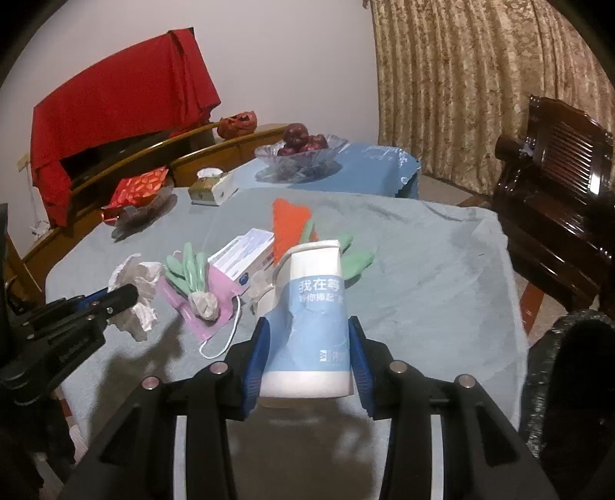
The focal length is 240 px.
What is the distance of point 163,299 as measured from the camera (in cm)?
31.3

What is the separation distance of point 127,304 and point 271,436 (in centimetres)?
16.2

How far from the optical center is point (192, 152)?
3.638ft

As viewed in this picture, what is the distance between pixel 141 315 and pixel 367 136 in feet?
8.40

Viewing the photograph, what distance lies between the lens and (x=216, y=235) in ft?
1.44

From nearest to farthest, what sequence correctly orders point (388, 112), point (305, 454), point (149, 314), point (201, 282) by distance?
point (305, 454) < point (149, 314) < point (201, 282) < point (388, 112)

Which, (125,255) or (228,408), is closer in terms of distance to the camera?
(228,408)

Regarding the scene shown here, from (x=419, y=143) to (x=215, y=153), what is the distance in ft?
5.99

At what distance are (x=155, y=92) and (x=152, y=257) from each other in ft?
3.73

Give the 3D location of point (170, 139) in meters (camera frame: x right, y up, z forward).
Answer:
(-0.701, 0.625, 0.931)

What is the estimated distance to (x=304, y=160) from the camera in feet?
1.84

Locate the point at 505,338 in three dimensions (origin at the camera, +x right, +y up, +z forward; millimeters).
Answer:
(204, -78, 171)

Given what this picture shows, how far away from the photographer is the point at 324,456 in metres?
0.14

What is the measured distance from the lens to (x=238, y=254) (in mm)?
322

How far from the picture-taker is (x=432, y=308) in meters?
0.24

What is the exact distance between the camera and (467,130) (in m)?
1.42

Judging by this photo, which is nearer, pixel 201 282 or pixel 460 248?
pixel 201 282
